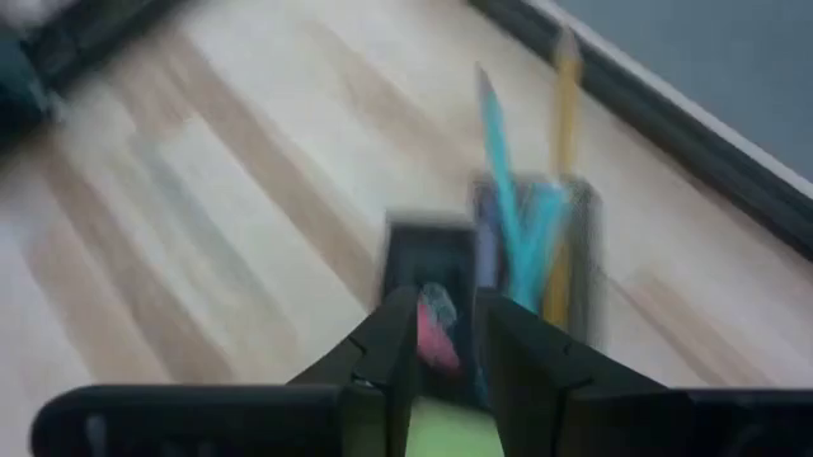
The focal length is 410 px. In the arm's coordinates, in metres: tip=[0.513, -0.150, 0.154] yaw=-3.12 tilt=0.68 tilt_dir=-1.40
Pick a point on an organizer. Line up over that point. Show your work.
Organizer: at (413, 248)
Where the gripper would land: (454, 336)
Offset right in the image ≈ -0.027 m
Offset up in the image ≈ 0.060 m
Image right, in the arm's axes = (cos(yaw), sin(yaw)) = (cos(-3.12), sin(-3.12)) = (-1.000, -0.022)
Image up, in the arm's axes = (-sin(yaw), cos(yaw)) = (0.022, -1.000)
Move = offset right × image right + offset up × image up = -0.027 × (-1.000, -0.022) + 0.060 × (0.022, -1.000) = (0.028, -0.059) m
Goal = tip + move = (0.513, -0.150) + (0.028, -0.059) = (0.541, -0.209) m
Distance to move = √(0.028² + (-0.059)²) = 0.065 m
Already lined up (within 0.02 m)? 0.065 ≥ 0.02, so no
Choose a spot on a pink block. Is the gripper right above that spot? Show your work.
Pink block: at (436, 333)
Where the gripper would land: (454, 336)
Offset right in the image ≈ -0.011 m
Offset up in the image ≈ 0.001 m
Image right, in the arm's axes = (cos(yaw), sin(yaw)) = (cos(-3.12), sin(-3.12)) = (-1.000, -0.022)
Image up, in the arm's axes = (-sin(yaw), cos(yaw)) = (0.022, -1.000)
Move = offset right × image right + offset up × image up = -0.011 × (-1.000, -0.022) + 0.001 × (0.022, -1.000) = (0.011, -0.001) m
Goal = tip + move = (0.513, -0.150) + (0.011, -0.001) = (0.524, -0.151) m
Distance to move = √(0.011² + (-0.001)²) = 0.011 m
Lined up (within 0.02 m)? 0.011 < 0.02, so yes
